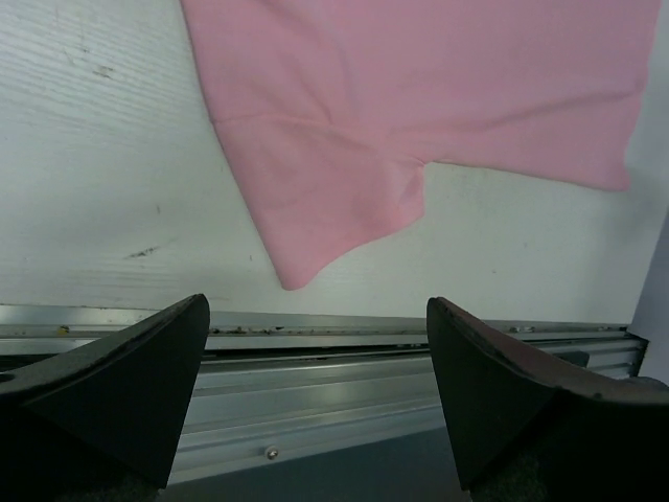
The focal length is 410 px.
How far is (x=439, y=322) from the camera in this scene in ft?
0.435

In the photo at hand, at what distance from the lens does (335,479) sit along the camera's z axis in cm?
39.8

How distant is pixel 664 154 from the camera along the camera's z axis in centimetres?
59.7

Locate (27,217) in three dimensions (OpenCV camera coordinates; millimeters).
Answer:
(-166, -21, 221)

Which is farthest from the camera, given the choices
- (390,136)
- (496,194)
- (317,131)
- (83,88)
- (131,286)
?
(496,194)

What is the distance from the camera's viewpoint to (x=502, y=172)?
41.6cm

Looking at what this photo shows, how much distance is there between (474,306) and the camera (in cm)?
44.6

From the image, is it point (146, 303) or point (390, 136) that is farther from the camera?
point (390, 136)

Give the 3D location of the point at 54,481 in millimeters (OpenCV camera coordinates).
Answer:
(-48, 39, 70)

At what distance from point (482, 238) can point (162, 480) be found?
1.251ft

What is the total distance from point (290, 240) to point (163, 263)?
0.296ft

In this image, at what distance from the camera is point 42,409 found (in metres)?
0.065

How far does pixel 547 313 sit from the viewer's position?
53.1 centimetres

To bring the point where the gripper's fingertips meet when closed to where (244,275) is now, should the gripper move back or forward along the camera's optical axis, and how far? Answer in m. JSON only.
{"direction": "forward", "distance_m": 0.147}

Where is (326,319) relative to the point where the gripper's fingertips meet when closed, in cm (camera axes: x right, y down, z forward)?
(0.0, 3.6, 19.5)

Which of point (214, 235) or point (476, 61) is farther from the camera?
point (476, 61)

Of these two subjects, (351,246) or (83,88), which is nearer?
(83,88)

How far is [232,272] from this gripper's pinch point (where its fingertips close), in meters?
0.156

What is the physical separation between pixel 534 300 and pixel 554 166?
0.163m

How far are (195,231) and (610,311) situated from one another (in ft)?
2.098

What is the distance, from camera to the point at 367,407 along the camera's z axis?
0.396 meters

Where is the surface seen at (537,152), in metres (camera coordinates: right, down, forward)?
(0.221, -0.111, 0.439)

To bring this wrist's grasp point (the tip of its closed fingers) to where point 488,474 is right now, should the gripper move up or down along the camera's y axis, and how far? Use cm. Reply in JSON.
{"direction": "down", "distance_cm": 3.2}

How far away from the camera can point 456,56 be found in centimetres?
34.7

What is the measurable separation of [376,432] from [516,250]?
0.822 ft

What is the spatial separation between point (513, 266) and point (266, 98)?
337 mm

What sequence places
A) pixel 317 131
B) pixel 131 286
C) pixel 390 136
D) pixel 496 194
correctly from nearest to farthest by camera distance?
1. pixel 131 286
2. pixel 317 131
3. pixel 390 136
4. pixel 496 194
